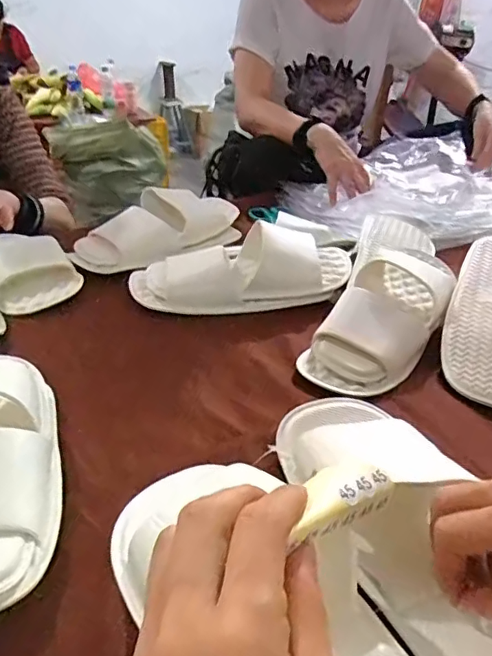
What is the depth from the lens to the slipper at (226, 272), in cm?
66.8
